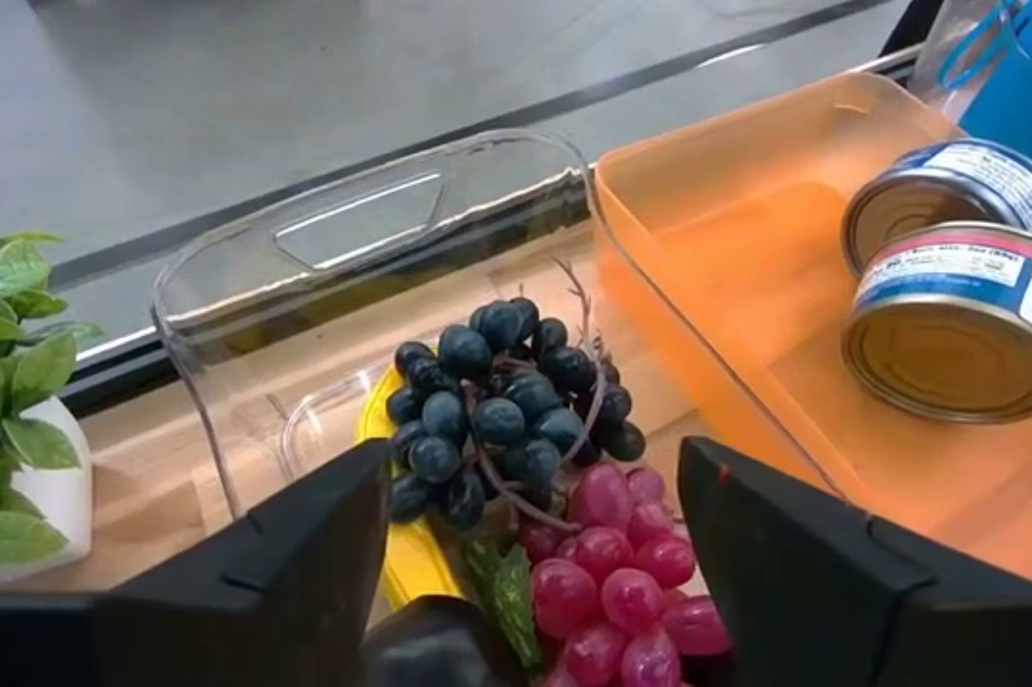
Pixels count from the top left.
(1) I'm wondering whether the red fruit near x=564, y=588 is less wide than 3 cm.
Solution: Yes
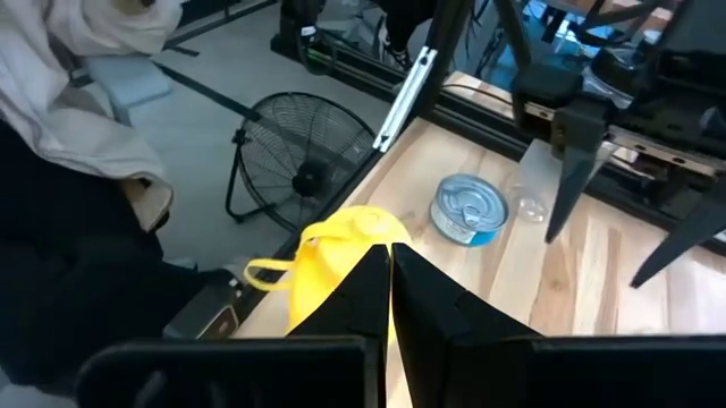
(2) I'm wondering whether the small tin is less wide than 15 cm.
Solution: Yes
